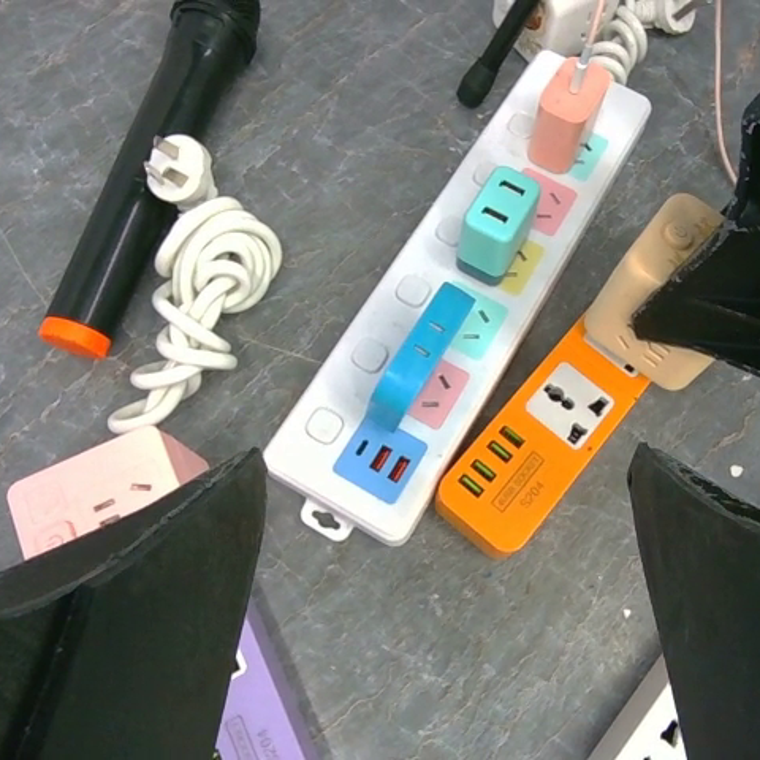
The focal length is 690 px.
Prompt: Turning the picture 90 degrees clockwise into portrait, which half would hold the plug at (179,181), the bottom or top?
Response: top

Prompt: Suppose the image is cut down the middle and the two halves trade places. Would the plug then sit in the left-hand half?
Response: no

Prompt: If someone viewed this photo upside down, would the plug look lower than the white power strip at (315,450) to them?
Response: yes

